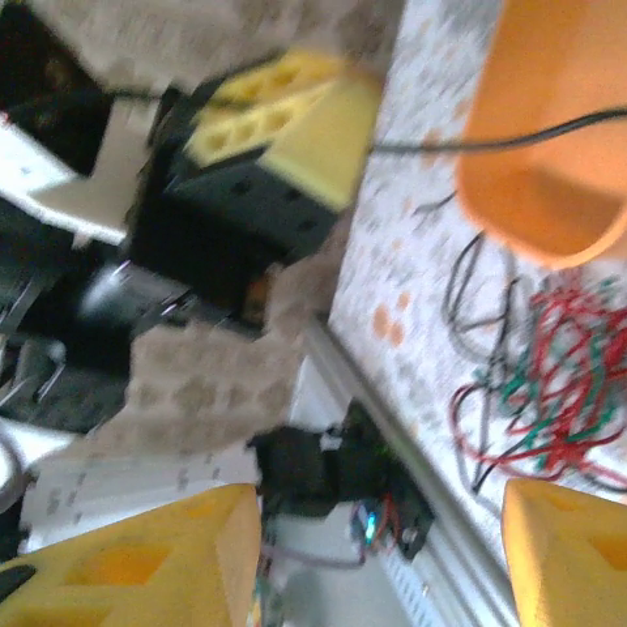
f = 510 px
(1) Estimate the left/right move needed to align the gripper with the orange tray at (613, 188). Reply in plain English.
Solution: About 15.3 centimeters to the right, I think.
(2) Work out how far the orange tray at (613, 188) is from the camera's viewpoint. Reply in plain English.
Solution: Roughly 32.4 centimeters.
